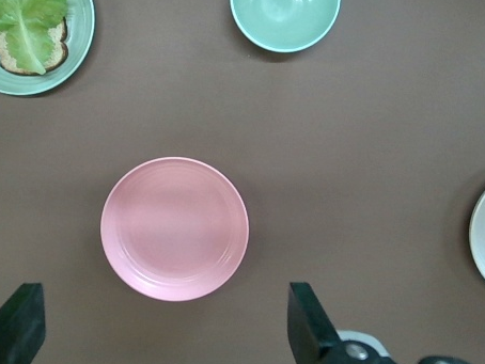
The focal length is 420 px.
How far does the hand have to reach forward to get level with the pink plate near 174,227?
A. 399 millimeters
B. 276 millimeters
A.
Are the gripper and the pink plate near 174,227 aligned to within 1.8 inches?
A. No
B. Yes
A.
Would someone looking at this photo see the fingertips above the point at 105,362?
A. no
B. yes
B.
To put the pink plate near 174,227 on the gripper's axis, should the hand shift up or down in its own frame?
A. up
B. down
B.
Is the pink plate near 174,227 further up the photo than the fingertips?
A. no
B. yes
B.
